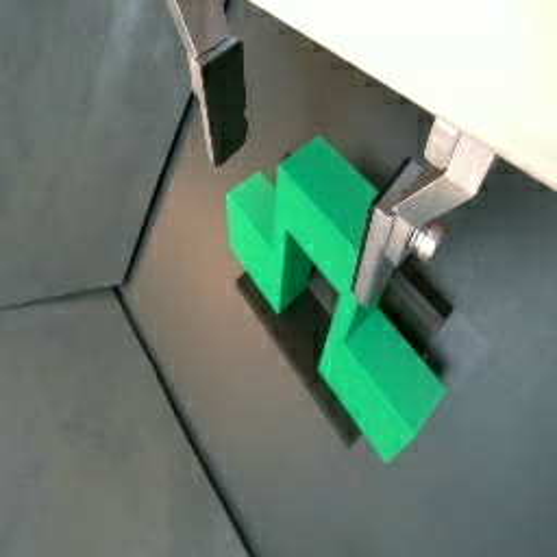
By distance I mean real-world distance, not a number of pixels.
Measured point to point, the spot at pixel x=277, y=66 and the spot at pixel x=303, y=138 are 5.4 cm apart.
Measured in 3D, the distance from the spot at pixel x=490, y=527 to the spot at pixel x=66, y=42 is 43.2 cm.
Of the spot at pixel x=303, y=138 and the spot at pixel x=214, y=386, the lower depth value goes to the spot at pixel x=303, y=138.
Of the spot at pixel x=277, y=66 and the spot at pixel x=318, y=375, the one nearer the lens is the spot at pixel x=318, y=375.
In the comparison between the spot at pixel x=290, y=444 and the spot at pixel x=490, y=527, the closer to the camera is the spot at pixel x=490, y=527.
